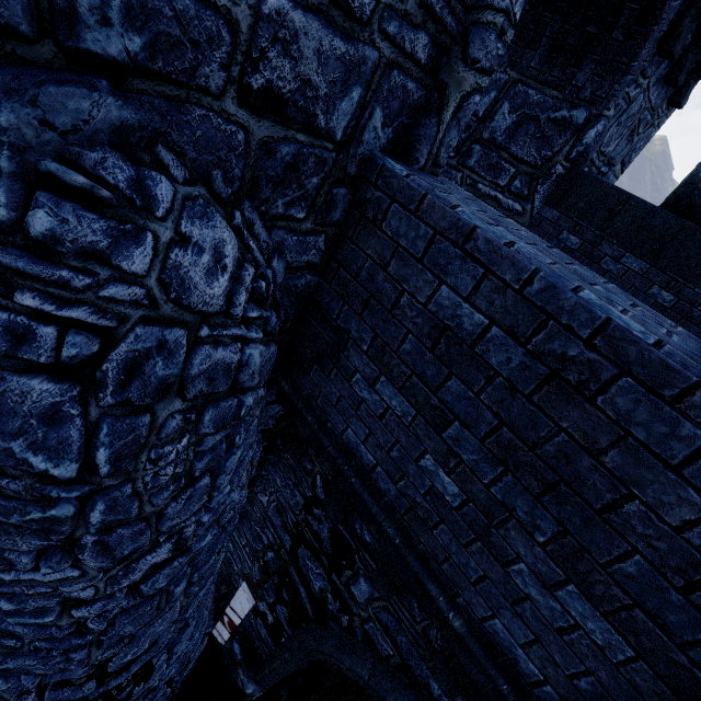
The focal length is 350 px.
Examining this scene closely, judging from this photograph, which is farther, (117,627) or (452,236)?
(117,627)

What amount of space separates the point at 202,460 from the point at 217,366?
2.99 feet

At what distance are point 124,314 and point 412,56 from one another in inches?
98.9

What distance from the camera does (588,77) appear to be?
4.49m

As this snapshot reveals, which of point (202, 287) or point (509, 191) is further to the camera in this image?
point (509, 191)

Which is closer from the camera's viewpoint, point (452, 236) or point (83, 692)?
point (452, 236)

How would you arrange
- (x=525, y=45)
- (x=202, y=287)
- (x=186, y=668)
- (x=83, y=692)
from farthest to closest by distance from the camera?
(x=186, y=668), (x=525, y=45), (x=83, y=692), (x=202, y=287)

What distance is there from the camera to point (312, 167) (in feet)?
8.28

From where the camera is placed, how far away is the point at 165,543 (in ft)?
10.6

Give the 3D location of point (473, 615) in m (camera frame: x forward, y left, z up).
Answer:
(2.80, -0.99, -2.12)

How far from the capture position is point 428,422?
2791 mm

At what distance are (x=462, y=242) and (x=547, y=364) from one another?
94 cm

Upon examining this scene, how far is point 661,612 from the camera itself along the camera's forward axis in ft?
6.29

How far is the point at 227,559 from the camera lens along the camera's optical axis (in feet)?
26.1

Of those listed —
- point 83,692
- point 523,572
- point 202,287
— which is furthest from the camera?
point 83,692

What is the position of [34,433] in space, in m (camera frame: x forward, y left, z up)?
(1.89, 1.70, -0.44)

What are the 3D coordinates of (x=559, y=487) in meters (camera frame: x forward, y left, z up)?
(2.18, -1.30, -0.86)

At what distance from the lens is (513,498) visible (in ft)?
7.89

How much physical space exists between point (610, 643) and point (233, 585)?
8014 millimetres

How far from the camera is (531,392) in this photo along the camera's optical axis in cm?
220

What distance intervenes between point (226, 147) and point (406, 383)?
207 centimetres

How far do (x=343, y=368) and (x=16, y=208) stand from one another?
8.04ft

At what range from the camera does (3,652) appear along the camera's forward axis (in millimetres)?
3268
